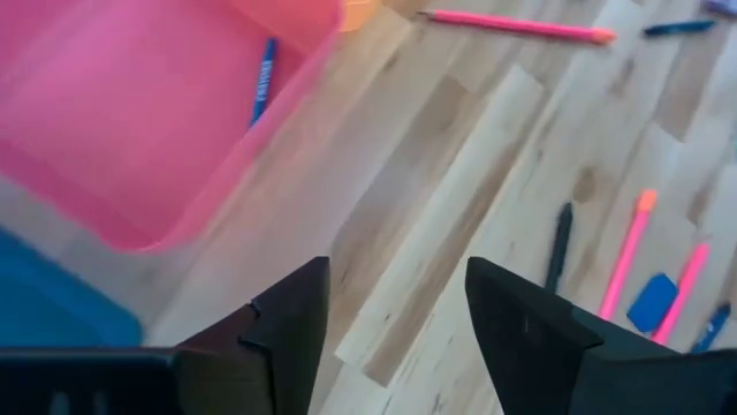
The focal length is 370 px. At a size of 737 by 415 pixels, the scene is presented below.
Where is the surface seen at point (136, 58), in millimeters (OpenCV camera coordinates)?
(-162, -106, 256)

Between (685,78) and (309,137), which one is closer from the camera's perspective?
(309,137)

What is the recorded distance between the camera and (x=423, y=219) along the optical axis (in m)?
0.280

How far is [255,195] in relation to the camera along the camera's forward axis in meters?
0.258

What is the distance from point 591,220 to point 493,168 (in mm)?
96

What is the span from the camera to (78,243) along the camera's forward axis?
232 mm

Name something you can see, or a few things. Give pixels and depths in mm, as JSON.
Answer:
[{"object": "pink bin", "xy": [137, 104], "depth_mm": 252}, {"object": "blue crayon", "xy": [265, 78], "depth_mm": 263}]

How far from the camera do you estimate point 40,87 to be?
0.241 meters

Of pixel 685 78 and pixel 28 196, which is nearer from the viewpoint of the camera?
pixel 28 196

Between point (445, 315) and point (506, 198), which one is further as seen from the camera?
point (506, 198)

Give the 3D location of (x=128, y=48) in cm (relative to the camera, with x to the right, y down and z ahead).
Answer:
(-16.8, -11.2, 25.6)

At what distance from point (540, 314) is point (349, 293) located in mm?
200

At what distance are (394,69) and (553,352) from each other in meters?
0.267

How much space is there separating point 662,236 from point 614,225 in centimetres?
4.9

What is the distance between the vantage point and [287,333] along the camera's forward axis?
6.5cm

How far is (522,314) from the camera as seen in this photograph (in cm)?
7.6

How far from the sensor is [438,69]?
0.995 feet

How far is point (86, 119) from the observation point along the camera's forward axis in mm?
243
